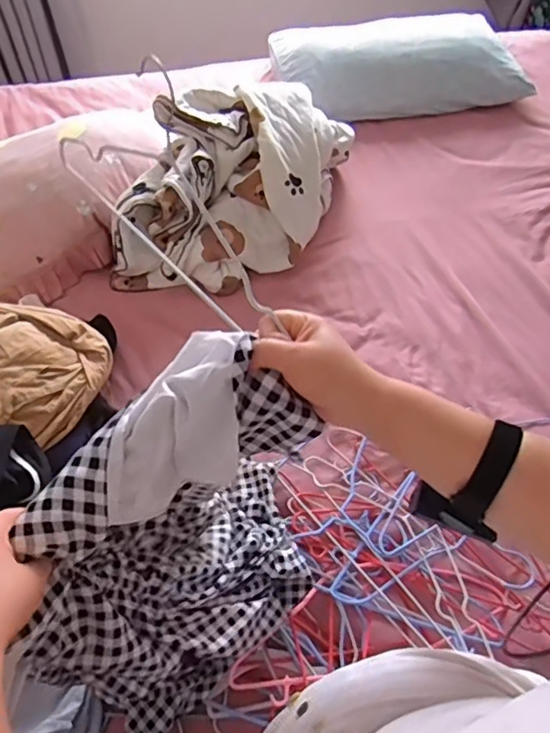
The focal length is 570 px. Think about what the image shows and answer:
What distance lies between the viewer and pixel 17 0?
2.159 metres

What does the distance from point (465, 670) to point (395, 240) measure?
40.82 inches

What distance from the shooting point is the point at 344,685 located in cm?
42.8

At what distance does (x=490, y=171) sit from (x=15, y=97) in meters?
1.338

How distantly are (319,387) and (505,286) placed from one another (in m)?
0.952

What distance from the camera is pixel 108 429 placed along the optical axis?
0.467 meters

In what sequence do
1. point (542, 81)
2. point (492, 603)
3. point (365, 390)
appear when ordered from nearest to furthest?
point (365, 390), point (492, 603), point (542, 81)

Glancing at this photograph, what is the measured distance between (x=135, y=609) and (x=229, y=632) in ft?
0.462

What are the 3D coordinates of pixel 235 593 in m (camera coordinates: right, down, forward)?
(-0.050, 0.289, 0.725)

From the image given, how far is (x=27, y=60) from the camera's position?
231.4 cm

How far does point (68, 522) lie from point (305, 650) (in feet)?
1.606

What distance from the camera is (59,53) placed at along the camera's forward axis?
7.630 feet

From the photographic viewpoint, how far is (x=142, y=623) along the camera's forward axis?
612mm

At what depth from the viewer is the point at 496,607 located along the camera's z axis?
83.4 centimetres

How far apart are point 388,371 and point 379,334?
0.095 m

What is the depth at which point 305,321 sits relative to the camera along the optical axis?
0.462m

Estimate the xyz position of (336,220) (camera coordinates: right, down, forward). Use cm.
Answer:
(14.7, -34.9, 135.9)

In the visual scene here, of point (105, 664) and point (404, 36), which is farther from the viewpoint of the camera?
point (404, 36)

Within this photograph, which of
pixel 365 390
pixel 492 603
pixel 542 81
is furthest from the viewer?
pixel 542 81

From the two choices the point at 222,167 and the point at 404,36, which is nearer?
the point at 222,167

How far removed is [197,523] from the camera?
78.4cm

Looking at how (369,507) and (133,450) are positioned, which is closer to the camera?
(133,450)

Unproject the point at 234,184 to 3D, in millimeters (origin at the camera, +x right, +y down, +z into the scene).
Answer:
(-89, -397, 1241)
